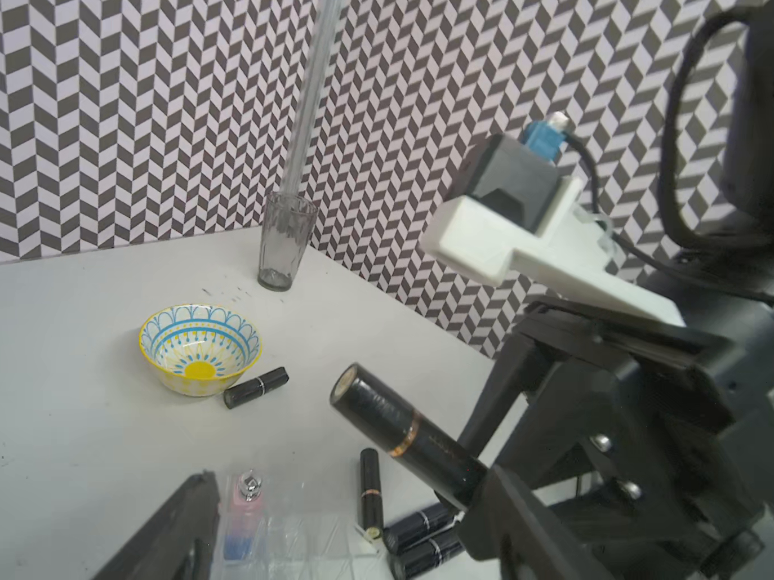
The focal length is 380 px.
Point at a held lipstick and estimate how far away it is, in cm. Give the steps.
Pixel: (401, 431)
Opposite edges: (392, 456), (425, 417)
Size in pixels = sqrt((425 - 392)^2 + (456 - 417)^2) = 51 px
True size: about 1.8 cm
Depth = focal length * true size / size in pixels = 380 * 1.8 / 51 = 13.4 cm
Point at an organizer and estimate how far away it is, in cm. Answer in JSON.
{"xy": [307, 542], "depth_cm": 31.2}
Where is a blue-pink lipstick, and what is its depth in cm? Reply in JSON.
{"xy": [246, 513], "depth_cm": 31.6}
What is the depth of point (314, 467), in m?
0.372
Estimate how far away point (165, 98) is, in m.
0.583
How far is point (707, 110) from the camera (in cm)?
50.1
